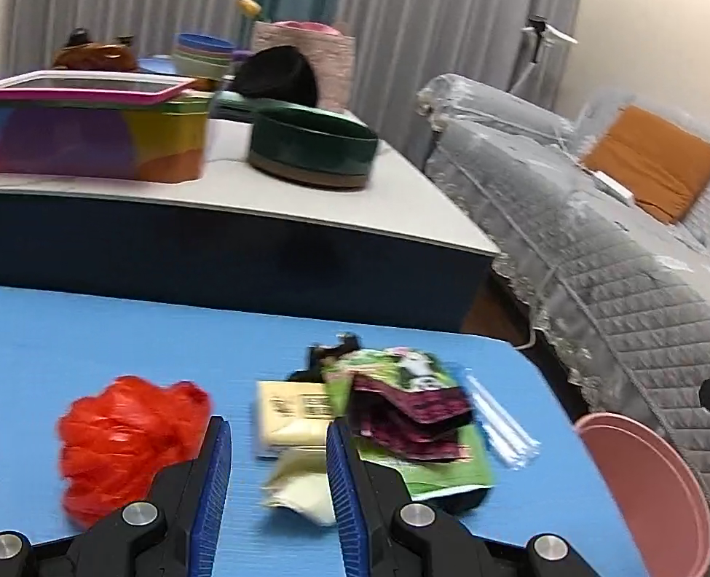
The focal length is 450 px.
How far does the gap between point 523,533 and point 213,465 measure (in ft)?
0.89

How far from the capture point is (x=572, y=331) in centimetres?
94.2

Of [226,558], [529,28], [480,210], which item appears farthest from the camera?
[529,28]

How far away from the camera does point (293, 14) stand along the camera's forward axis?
175.2 cm

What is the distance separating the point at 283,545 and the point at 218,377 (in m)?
0.14

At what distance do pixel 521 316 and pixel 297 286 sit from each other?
1.00 m

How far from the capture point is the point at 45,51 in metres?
1.54

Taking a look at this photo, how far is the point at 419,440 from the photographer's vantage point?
24.6cm

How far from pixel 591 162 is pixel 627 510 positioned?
137.6 centimetres

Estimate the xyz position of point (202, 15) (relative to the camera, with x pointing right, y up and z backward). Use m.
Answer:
(-0.637, 1.270, -1.697)

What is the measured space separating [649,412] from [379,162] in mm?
665

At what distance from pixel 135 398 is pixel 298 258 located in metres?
0.22

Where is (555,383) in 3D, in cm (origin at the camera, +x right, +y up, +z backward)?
(50.1, -22.1, -100.8)

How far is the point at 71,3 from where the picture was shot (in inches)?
57.75

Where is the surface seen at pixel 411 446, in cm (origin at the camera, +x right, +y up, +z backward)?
(3.5, -9.1, -24.9)

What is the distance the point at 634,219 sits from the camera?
1010 millimetres

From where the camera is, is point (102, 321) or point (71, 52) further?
point (71, 52)

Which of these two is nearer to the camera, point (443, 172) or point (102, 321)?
point (102, 321)

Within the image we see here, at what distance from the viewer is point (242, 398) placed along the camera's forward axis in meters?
0.31

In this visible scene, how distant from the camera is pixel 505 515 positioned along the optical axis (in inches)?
11.07

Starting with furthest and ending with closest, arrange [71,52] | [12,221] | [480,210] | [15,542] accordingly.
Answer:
[480,210] → [71,52] → [12,221] → [15,542]

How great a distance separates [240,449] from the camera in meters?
0.27
